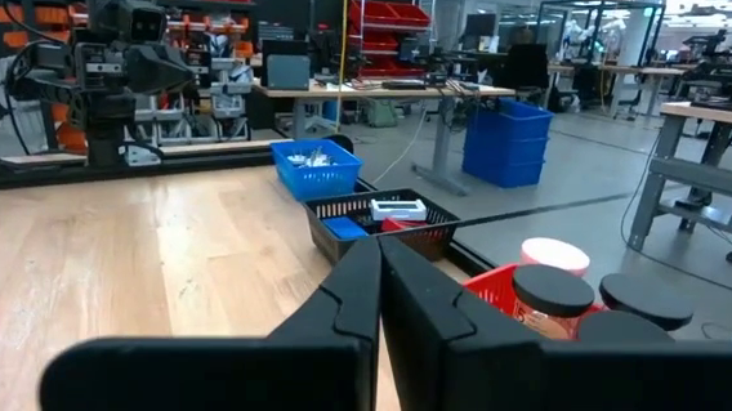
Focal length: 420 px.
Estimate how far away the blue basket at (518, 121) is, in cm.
301.9
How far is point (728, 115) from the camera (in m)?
1.803
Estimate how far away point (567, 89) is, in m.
5.140
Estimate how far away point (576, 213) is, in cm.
282.1
